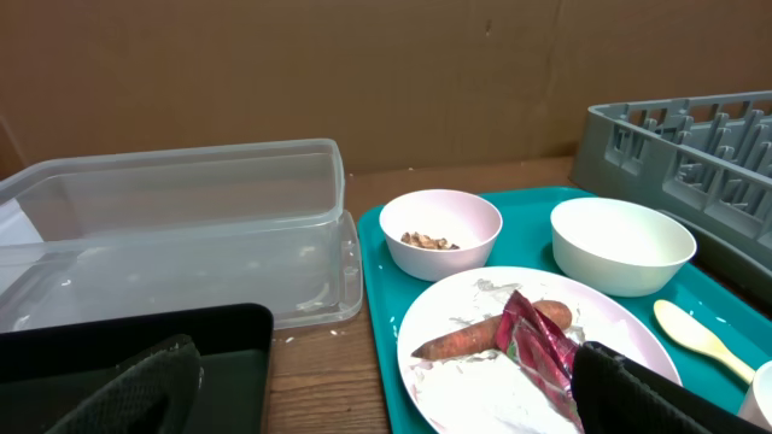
If the camera image were mistakenly flipped horizontally, would the spoon seen at (688,332) appear to the right or left of the gripper? Return JSON. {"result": "left"}
Would choosing the spoon seen at (688,332) be an error if the request was for whichever of the spoon seen at (688,332) and the carrot seen at (473,339) is further right in the image? Return JSON. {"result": "no"}
After a vertical flip (top swapped with bottom), which half of the image would the part of the teal tray seen at (692,291) be in, right or left? Return JSON. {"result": "right"}
Pushing the teal tray seen at (692,291) rightward: does that bring it nearer the image centre? Return JSON. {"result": "no"}
